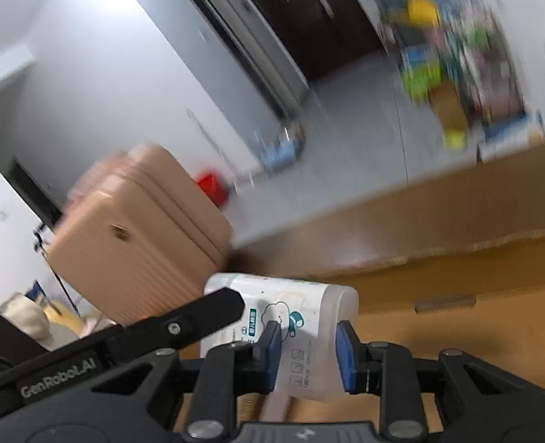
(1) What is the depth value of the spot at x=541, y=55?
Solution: 0.88m
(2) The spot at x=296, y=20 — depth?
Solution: 3.89m
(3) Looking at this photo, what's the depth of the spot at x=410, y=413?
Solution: 0.06m
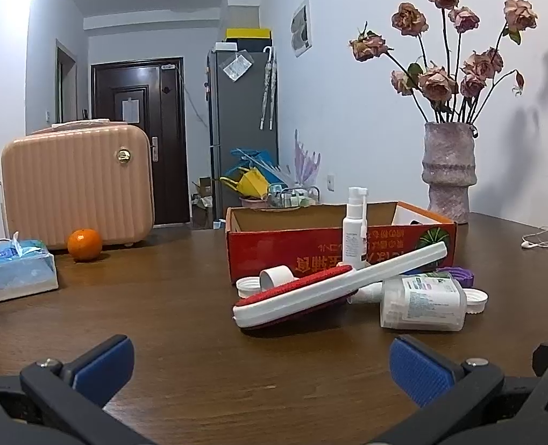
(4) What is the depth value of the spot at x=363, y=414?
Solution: 0.25m
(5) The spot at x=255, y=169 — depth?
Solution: 3.05m
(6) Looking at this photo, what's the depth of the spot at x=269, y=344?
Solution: 0.35m
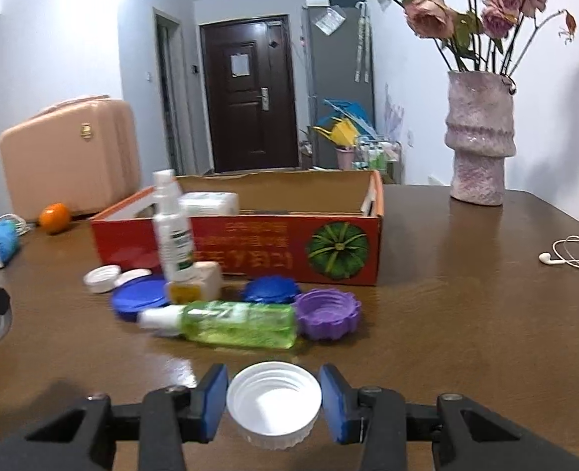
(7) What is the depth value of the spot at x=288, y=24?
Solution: 4.28m
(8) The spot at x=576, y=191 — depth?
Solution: 0.54m
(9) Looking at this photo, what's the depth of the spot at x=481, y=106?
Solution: 0.54m
